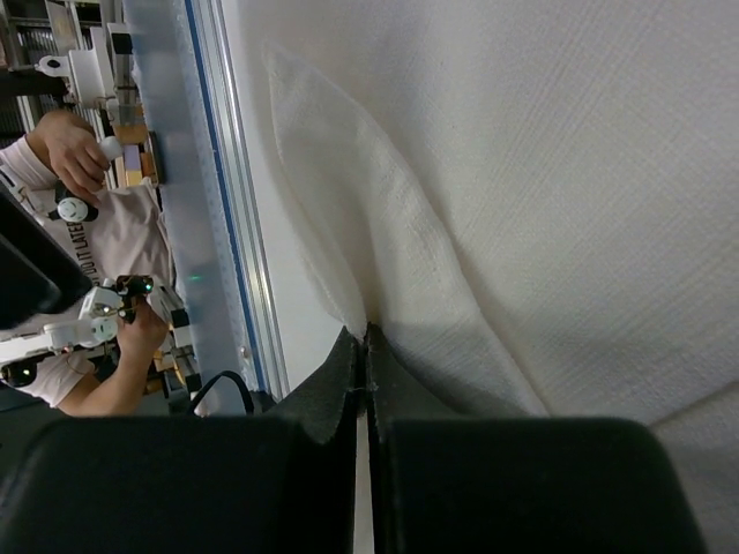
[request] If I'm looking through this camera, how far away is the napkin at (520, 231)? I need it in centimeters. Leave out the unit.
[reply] 9.1
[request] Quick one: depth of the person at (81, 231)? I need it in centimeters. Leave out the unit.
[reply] 92.6
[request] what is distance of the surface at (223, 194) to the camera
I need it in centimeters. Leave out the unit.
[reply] 32.4
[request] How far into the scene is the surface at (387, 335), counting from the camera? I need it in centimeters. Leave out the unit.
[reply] 13.9
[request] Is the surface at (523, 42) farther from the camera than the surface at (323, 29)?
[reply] No
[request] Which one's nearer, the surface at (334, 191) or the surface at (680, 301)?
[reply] surface at (680, 301)
